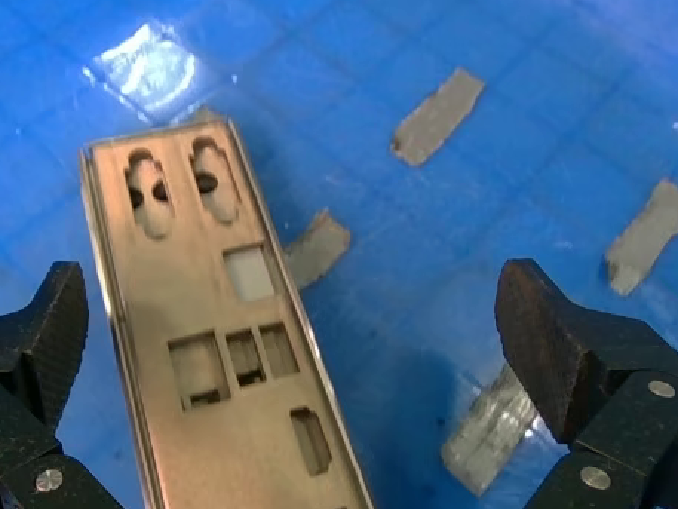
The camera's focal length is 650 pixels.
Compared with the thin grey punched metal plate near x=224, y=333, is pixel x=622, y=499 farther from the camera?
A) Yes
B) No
B)
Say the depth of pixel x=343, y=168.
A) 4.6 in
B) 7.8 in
B)
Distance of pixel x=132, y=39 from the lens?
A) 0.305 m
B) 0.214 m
B)
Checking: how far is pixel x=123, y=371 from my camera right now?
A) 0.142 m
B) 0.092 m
A)
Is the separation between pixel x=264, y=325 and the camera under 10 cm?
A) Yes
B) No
B)
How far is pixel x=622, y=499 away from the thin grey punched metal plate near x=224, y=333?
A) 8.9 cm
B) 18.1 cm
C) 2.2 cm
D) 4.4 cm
A)
